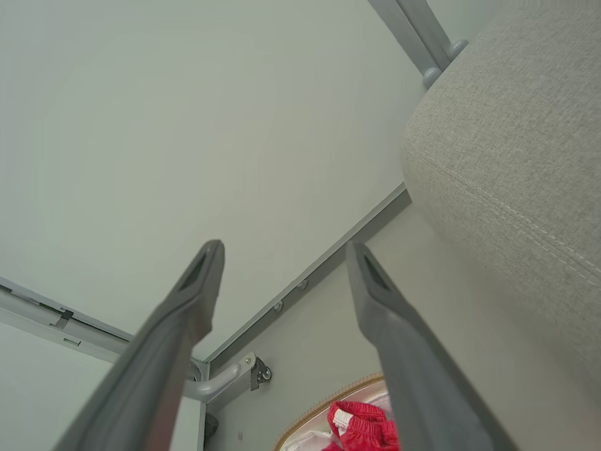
In this photo, of the surface at x=435, y=123 and the surface at x=483, y=336, the more distant one is the surface at x=483, y=336.
The z-distance from the camera to the surface at x=481, y=81 is 300mm.
From where the picture was taken, the surface at x=500, y=266 is about 256mm away.
The z-distance from the camera to the surface at x=230, y=433 is 797mm.
The surface at x=120, y=280 lies at roughly 727mm from the camera.
The 3D distance between the surface at x=380, y=227 and the surface at x=120, y=280 comes to 679mm.
The distance from the camera to the surface at x=380, y=227 is 819mm.
